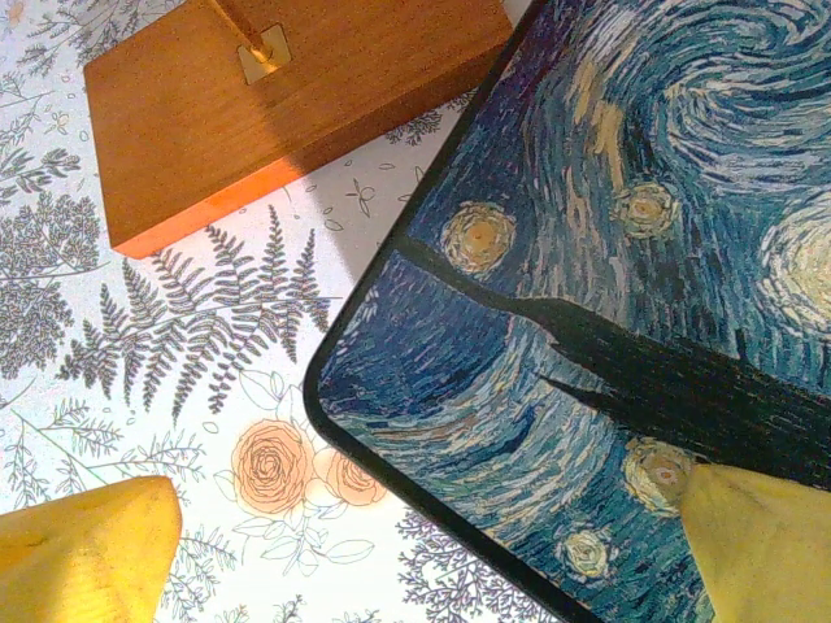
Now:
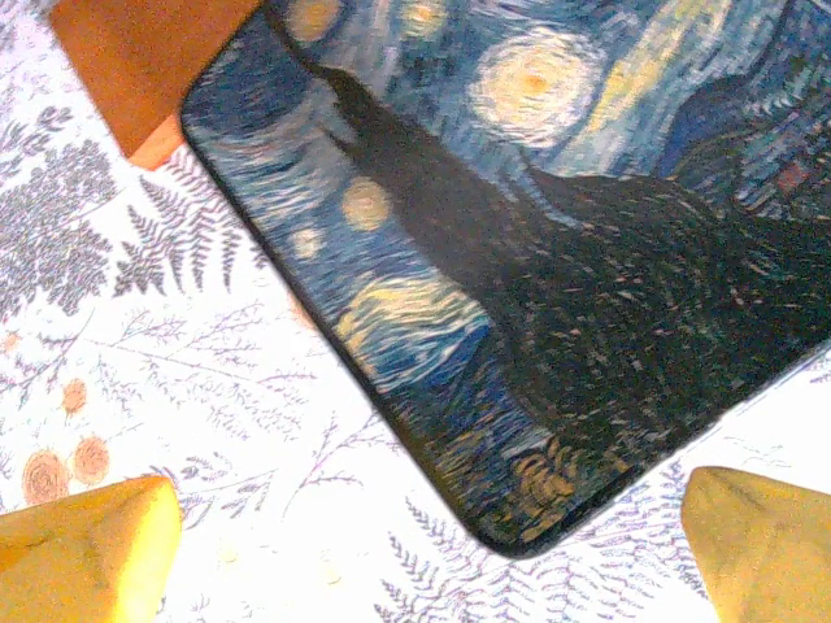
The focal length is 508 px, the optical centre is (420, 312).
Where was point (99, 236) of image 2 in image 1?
[64, 305]
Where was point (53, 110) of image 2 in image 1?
[63, 152]
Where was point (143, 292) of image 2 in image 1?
[88, 385]
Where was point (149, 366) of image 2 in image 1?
[68, 470]
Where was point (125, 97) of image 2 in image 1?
[131, 180]
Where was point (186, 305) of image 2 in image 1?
[127, 419]
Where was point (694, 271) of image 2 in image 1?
out of view
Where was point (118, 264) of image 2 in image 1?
[73, 343]
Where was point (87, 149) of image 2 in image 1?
[82, 207]
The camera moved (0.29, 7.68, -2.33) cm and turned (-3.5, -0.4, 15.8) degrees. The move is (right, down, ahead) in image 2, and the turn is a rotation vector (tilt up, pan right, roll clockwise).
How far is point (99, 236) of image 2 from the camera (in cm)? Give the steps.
In image 1: (64, 305)
Lens distortion: small
Without the rotation = (64, 305) rotated by (3.5, 0.4, -15.8) degrees = (78, 370)
Parallax in y = 370 - 236 = 134 px
Pixels from centre = 370 - 312 = 58 px
Depth = (focal length * move down - pixels from centre * move ahead) / parallax = (508 * 7.68 - 58 * (-2.33)) / 134 = (3901.44 - (-135.14)) / 134 = 4036.58 / 134 = 30.1 cm
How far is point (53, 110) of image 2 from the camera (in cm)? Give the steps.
In image 1: (63, 152)
Lens distortion: small
Without the rotation = (63, 152) rotated by (3.5, 0.4, -15.8) degrees = (28, 223)
Parallax in y = 223 - 110 = 113 px
Pixels from centre = 223 - 312 = -89 px
Depth = (focal length * move down - pixels from centre * move ahead) / parallax = (508 * 7.68 - (-89) * (-2.33)) / 113 = (3901.44 - 207.37) / 113 = 3694.07 / 113 = 32.7 cm
